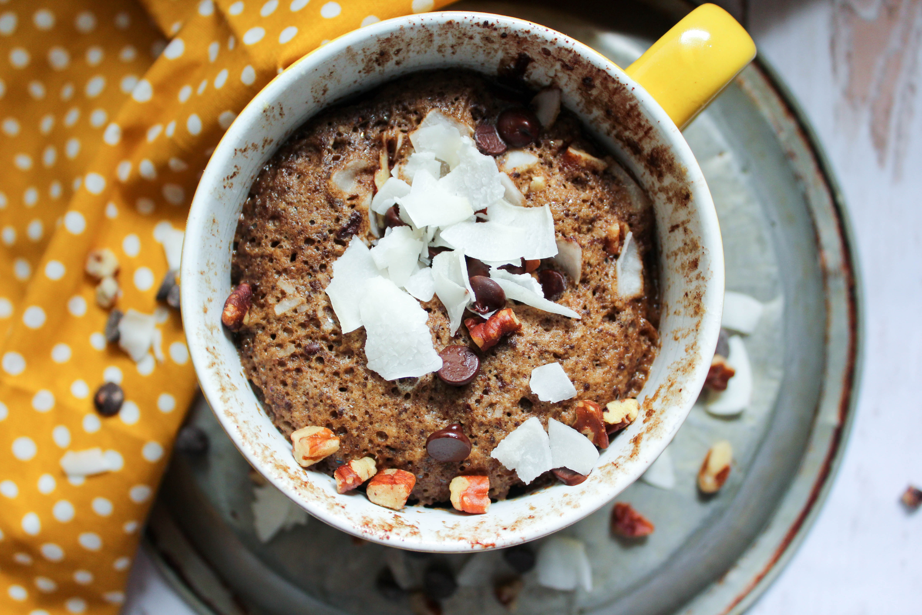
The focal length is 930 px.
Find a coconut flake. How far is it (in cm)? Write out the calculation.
Location: (396, 332)
Opposite edges: (372, 278), (415, 375)
Size in pixels = sqrt((415 - 372)**2 + (375 - 278)**2) = 106 px
Actual size ~ 2.0 cm
Distance from the camera = focal length * actual size / size in pixels = 930 * 2.0 / 106 = 17.5 cm
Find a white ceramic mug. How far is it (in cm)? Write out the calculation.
Location: (606, 123)
Opposite edges: (182, 275), (721, 247)
Size in pixels = sqrt((721 - 182)**2 + (275 - 247)**2) = 540 px
Actual size ~ 10.3 cm
Distance from the camera = focal length * actual size / size in pixels = 930 * 10.3 / 540 = 17.7 cm
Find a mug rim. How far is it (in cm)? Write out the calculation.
Location: (254, 118)
Opposite edges: (195, 199), (715, 339)
Size in pixels = sqrt((715 - 195)**2 + (339 - 199)**2) = 539 px
Actual size ~ 10.0 cm
Distance from the camera = focal length * actual size / size in pixels = 930 * 10.0 / 539 = 17.3 cm
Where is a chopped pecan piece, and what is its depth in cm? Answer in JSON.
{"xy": [494, 328], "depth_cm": 17.6}
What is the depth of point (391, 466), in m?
0.18
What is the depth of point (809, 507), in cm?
23.9
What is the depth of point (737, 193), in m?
0.23
